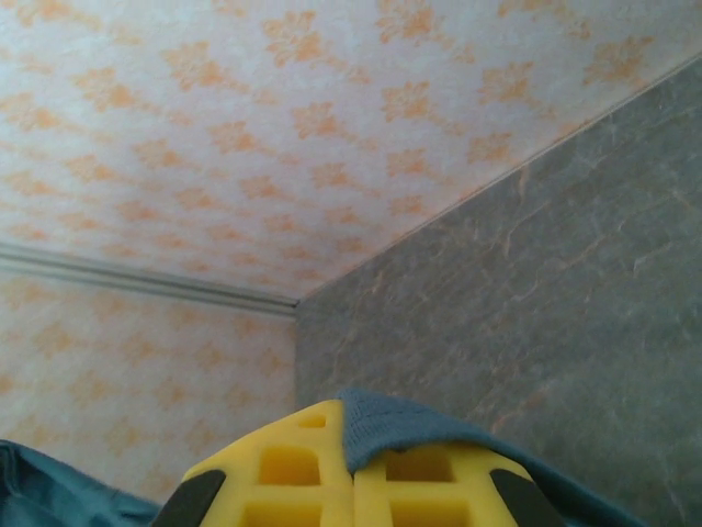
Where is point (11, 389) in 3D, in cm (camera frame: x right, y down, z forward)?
(-50.5, 19.0, 62.3)

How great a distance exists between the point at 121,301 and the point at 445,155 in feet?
1.99

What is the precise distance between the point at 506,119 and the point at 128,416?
0.71 m

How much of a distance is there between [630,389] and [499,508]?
36.6 centimetres

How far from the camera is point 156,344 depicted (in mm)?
758

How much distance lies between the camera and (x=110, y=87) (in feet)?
1.29

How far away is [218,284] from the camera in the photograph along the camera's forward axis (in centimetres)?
83.0

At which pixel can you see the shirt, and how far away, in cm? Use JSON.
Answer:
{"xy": [384, 423], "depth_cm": 8.0}

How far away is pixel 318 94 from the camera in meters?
0.41

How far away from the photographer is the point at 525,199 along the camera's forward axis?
47.2cm

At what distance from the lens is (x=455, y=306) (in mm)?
524

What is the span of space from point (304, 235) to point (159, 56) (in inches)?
13.29

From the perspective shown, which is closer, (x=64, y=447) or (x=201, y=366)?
(x=64, y=447)

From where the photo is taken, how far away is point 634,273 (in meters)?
0.36

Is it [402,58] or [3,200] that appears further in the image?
[3,200]

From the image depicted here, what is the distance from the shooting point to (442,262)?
0.56 meters

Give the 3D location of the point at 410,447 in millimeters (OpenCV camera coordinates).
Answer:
(9, 31, 70)

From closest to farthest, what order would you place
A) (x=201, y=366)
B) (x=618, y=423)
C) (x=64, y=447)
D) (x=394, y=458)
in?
(x=394, y=458) → (x=618, y=423) → (x=64, y=447) → (x=201, y=366)
